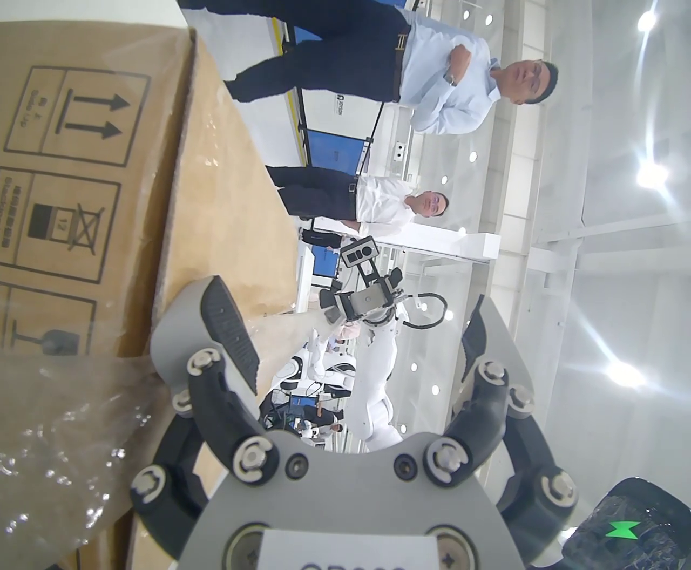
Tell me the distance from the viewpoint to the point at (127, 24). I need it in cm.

7.7 cm.

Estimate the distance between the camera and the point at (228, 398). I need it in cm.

7.3 cm.

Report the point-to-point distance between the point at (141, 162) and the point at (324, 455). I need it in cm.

10.1 cm.

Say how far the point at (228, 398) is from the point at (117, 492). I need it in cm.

5.3 cm.

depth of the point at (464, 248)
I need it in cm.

499.4 cm.

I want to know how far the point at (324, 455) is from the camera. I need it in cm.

6.2 cm.

